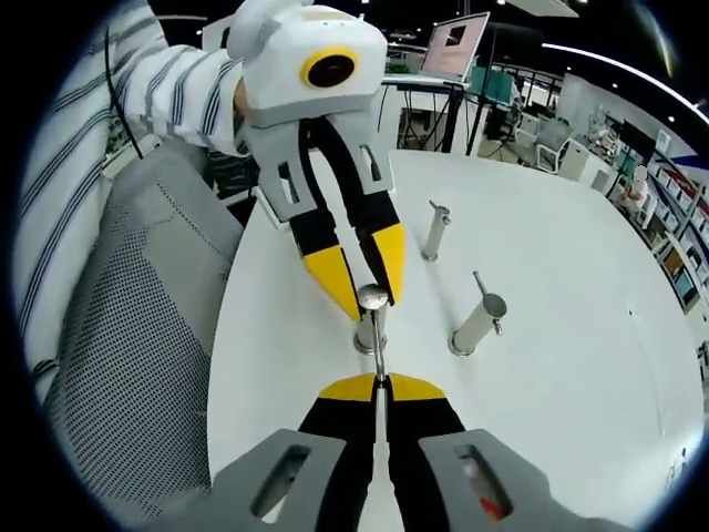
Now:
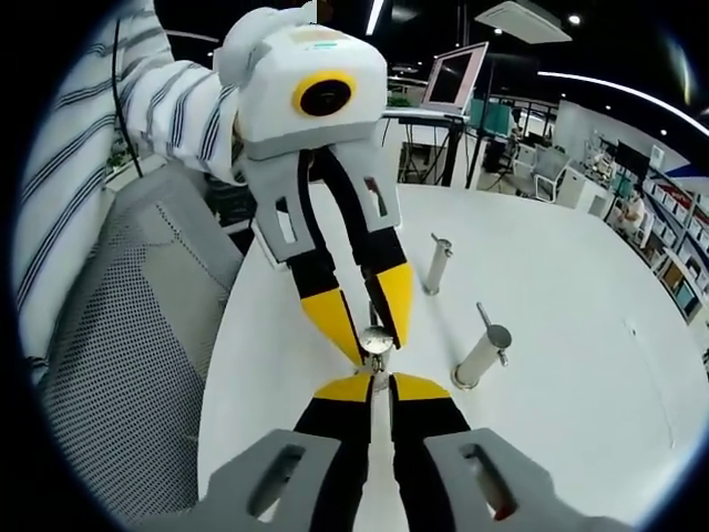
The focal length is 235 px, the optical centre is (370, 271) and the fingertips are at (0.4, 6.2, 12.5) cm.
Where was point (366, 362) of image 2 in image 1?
[364, 318]
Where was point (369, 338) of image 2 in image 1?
[366, 296]
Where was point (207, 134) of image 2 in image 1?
[208, 110]
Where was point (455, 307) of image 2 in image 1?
[453, 274]
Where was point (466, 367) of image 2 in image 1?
[463, 334]
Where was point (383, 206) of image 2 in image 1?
[377, 172]
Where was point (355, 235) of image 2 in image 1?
[349, 199]
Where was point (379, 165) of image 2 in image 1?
[375, 134]
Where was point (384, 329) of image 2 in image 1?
[379, 287]
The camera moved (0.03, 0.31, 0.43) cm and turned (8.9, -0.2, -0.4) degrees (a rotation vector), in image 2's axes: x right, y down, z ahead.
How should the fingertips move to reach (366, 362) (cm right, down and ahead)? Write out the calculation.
Same point in image 1: (364, 318)
Lens distortion: small
With the camera's turn undone = (364, 318) rotated by (-8.9, 0.2, 0.4) degrees = (364, 357)
Disparity in y = 357 − 362 = -5 px, too small to triangulate
Estimated depth ≈ 15.6 cm
Right of the camera ≈ -0.2 cm
Down from the camera ≈ 6.4 cm
Offset = (right, down, depth) − fingertips = (-0.2, 6.4, 15.6) − (0.4, 6.2, 12.5) = (-0.6, 0.2, 3.1) cm
Between the fingers? no
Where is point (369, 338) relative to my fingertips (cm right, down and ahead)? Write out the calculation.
Same point in image 1: (366, 296)
Lens distortion: small
With the camera's turn undone = (366, 296) rotated by (-8.9, 0.2, 0.4) degrees = (366, 334)
Disparity in y = 334 − 338 = -4 px, too small to triangulate
Estimated depth ≈ 13.1 cm
Right of the camera = (x − centre x) × depth ÷ focal length = (369 − 370) × 13.1 ÷ 235 = -0.1 cm
Down from the camera = (y − centre y) × depth ÷ focal length = (338 − 271) × 13.1 ÷ 235 = 3.7 cm
Offset = (right, down, depth) − fingertips = (-0.1, 3.7, 13.1) − (0.4, 6.2, 12.5) = (-0.5, -2.5, 0.6) cm
Between the fingers? no
